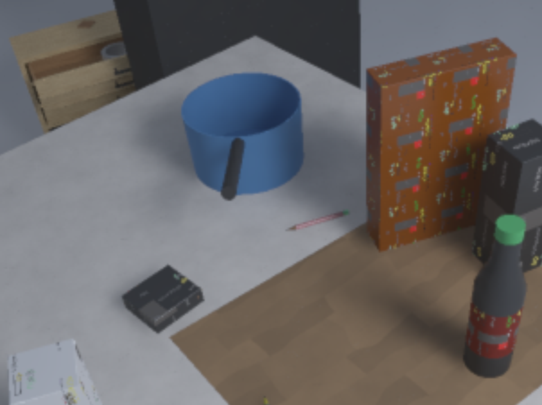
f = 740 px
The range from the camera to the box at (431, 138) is 1013 mm.
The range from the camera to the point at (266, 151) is 1208 mm.
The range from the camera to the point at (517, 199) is 949 mm.
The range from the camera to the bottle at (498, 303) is 830 mm.
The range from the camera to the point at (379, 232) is 1090 mm.
